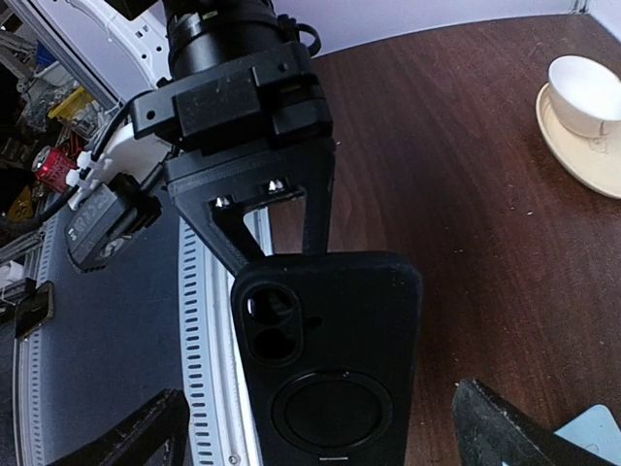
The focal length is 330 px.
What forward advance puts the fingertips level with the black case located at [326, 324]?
3.5 cm
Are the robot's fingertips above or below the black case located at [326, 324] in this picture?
below
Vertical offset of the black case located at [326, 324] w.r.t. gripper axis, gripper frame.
0.5 cm up
